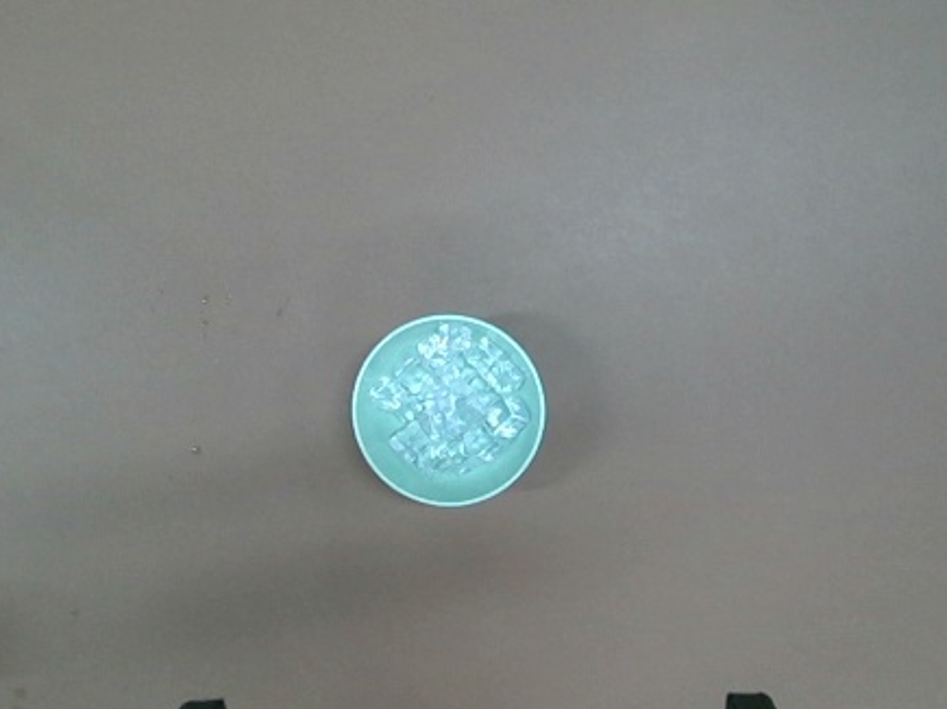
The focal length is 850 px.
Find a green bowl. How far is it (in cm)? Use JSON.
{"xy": [445, 490], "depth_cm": 60.9}
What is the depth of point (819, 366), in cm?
63.1
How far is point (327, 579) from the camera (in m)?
0.653
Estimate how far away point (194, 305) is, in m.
0.629
